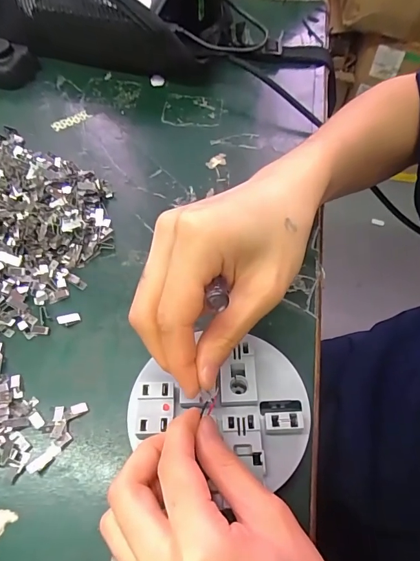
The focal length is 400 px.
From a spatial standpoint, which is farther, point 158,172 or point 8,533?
point 158,172

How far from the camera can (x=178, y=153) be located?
1.211ft

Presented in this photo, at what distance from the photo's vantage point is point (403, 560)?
0.804 feet

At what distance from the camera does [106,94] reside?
41.9 centimetres

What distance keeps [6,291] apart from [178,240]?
0.169m

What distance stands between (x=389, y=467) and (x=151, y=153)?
1.037 ft

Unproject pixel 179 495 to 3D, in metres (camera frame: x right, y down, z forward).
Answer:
(-0.012, 0.086, 0.153)

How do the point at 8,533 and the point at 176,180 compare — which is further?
the point at 176,180

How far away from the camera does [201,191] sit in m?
0.344

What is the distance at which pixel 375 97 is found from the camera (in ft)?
0.995

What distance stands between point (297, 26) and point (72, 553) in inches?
21.64

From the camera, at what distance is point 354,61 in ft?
4.614

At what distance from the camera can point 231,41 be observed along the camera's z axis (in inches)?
17.95

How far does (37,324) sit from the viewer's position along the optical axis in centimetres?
27.4

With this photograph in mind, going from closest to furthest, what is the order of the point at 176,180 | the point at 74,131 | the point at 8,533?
the point at 8,533
the point at 176,180
the point at 74,131

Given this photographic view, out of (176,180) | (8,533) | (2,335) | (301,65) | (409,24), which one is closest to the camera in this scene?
(8,533)

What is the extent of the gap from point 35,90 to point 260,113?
0.227 metres

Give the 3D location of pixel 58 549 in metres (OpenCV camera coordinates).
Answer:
(-0.079, 0.141, 0.200)

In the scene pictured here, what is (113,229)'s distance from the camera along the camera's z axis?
0.318m

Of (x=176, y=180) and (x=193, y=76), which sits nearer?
(x=176, y=180)

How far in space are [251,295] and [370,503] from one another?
7.56 inches

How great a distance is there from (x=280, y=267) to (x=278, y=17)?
0.445 meters

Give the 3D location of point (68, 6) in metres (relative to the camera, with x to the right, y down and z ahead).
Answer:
(-0.131, -0.251, 0.402)
